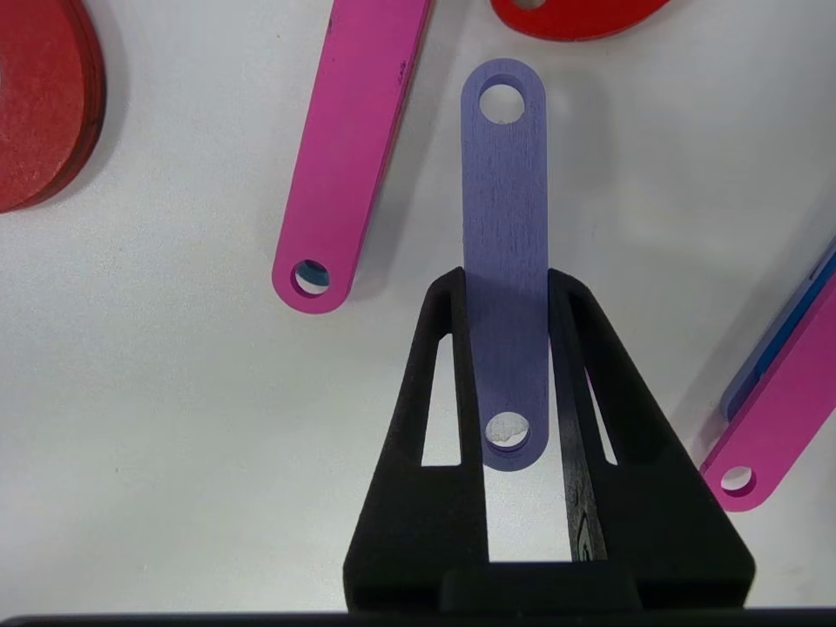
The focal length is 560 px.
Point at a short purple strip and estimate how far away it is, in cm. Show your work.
Position in the image: (506, 192)
Edges: (502, 58), (508, 471)
Span in pixels = sqrt((508 - 502)**2 + (471 - 58)**2) = 413 px
Real span ~ 8.7 cm
Depth = focal length * real span / span in pixels = 560 * 8.7 / 413 = 11.8 cm
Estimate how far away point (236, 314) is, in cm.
15.4
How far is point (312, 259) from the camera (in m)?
0.140
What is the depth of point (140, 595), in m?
0.180
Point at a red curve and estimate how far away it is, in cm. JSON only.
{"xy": [26, 131], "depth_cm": 13.5}
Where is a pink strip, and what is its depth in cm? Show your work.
Position in the image: (353, 148)
Edges: (301, 140), (389, 161)
Span in pixels = sqrt((389 - 301)**2 + (161 - 140)**2) = 90 px
Real span ~ 2.1 cm
Depth = focal length * real span / span in pixels = 560 * 2.1 / 90 = 13.1 cm
